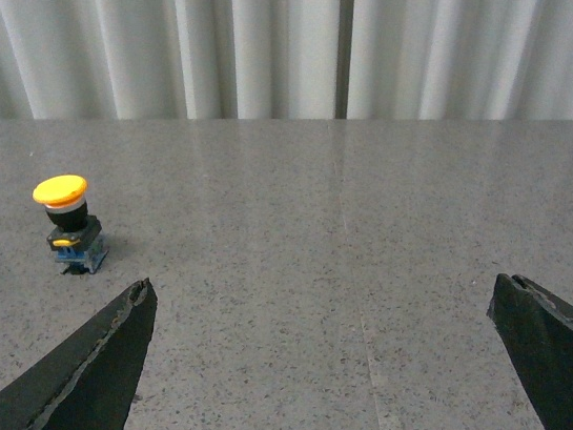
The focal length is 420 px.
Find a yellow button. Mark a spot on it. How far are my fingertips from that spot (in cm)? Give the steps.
Where the fingertips would meet: pixel (310, 290), depth ≈ 10.0 cm
Yellow button: pixel (61, 190), depth ≈ 31.6 cm
Forward = object depth − fingertip depth = 31.6 − 10.0 = 21.6 cm
Right of the fingertips ≈ -17.2 cm
Down from the fingertips ≈ -2.7 cm
Total distance = √(forward² + right² + down²) = √(21.6² + (-17.2)² + (-2.7)²) = 27.7 cm
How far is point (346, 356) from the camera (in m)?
0.278
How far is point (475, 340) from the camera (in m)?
0.290
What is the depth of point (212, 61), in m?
0.669
